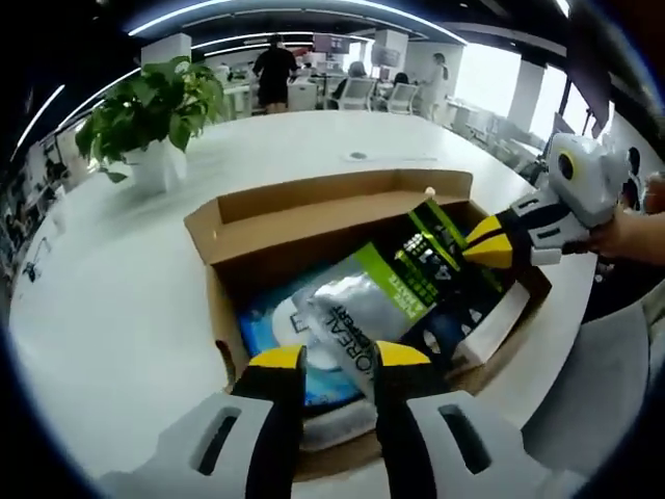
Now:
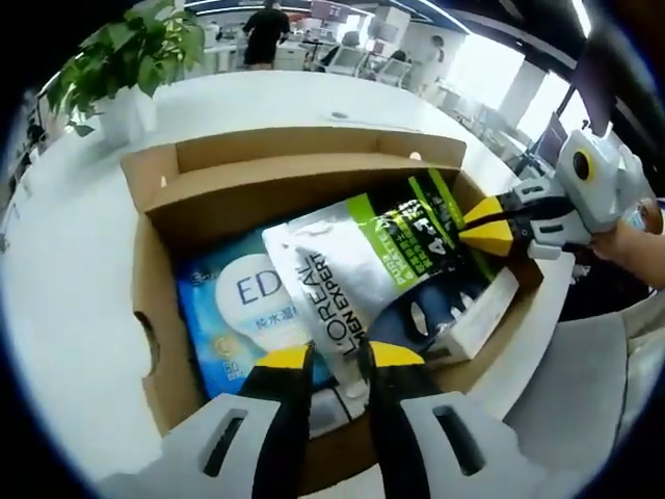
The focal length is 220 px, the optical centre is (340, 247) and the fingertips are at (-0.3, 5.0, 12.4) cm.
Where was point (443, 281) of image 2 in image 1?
[451, 305]
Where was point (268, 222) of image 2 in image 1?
[306, 270]
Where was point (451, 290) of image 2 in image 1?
[460, 310]
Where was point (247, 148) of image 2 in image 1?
[281, 199]
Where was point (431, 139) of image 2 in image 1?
[443, 174]
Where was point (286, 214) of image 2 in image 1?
[320, 260]
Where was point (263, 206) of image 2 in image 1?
[304, 255]
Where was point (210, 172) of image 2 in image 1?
[251, 223]
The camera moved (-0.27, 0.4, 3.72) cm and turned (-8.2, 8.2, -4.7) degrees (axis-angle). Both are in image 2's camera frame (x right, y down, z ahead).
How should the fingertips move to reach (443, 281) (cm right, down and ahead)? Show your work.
Match in image 1: (451, 305)
Lens distortion: too large to triangulate
Depth by eye ≈ 14.9 cm
Right of the camera ≈ 7.6 cm
Down from the camera ≈ 2.5 cm
Offset = (right, down, depth) - fingertips = (7.6, 2.5, 14.9) - (-0.3, 5.0, 12.4) = (7.9, -2.5, 2.5) cm
If I closed now, would that point be between the fingertips? no
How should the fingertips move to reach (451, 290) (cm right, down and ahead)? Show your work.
Match in image 1: (460, 310)
Lens distortion: too large to triangulate
Depth by eye ≈ 14.7 cm
Right of the camera ≈ 8.3 cm
Down from the camera ≈ 3.2 cm
Offset = (right, down, depth) - fingertips = (8.3, 3.2, 14.7) - (-0.3, 5.0, 12.4) = (8.6, -1.8, 2.3) cm
If I closed now, would that point be between the fingertips? no
